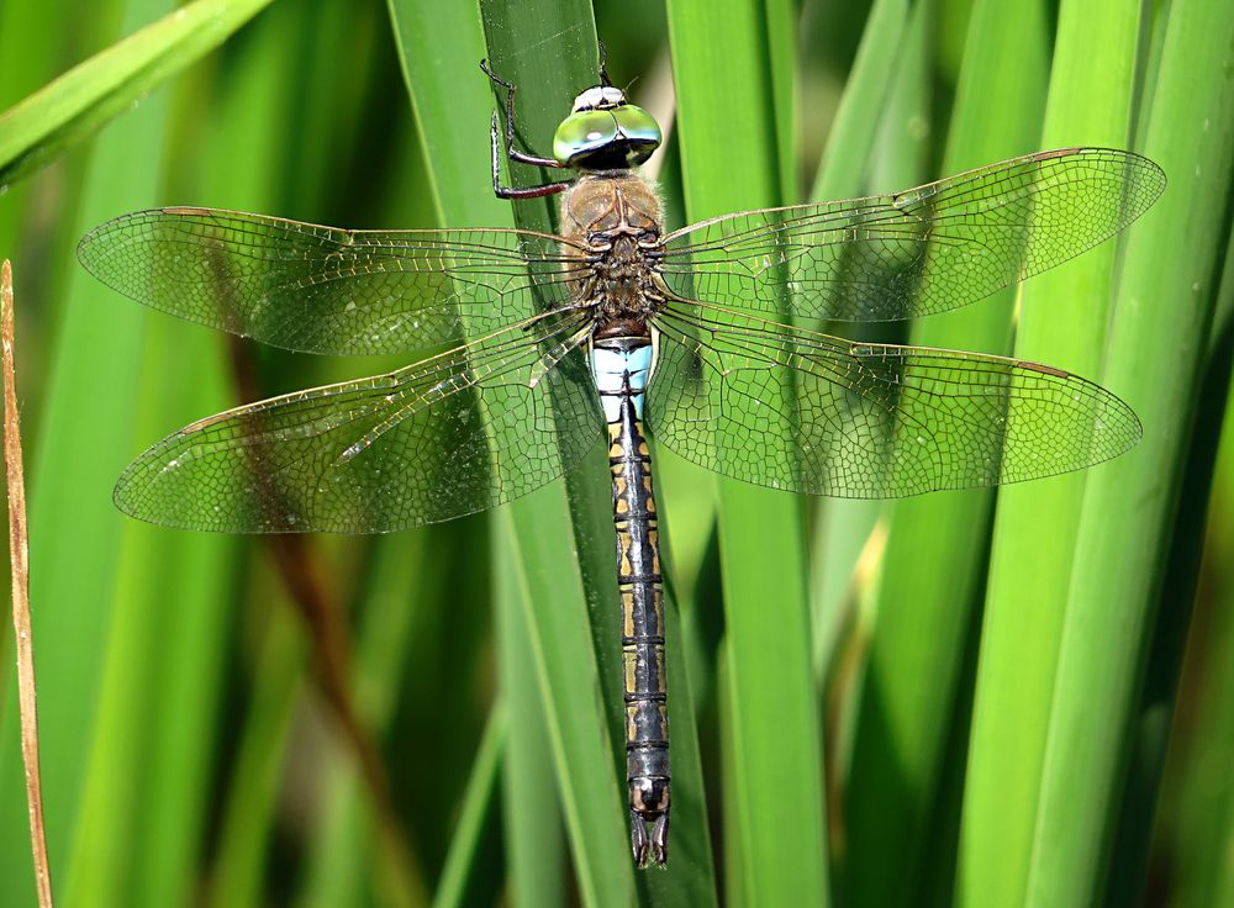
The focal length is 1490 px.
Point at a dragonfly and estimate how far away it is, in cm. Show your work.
Pixel: (626, 359)
Edges: (122, 478), (1159, 189)
Span in pixels = √((1159 - 122)² + (478 - 189)²) = 1077 px
Actual span ≈ 9.5 cm
Distance = focal length · actual span / span in pixels = 1490 · 9.5 / 1077 = 13.1 cm
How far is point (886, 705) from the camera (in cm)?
12.7
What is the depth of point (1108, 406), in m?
0.11
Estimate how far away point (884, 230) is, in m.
0.13
